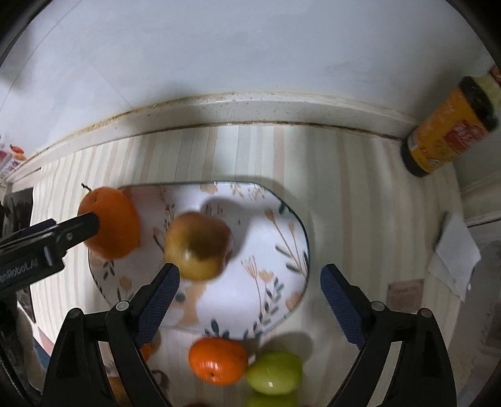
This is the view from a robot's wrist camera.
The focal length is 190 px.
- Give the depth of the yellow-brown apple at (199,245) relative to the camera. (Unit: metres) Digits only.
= 0.15
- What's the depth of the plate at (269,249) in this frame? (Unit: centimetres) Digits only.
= 20
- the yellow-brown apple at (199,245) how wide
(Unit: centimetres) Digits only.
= 6
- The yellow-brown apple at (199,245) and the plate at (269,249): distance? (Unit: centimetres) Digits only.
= 8
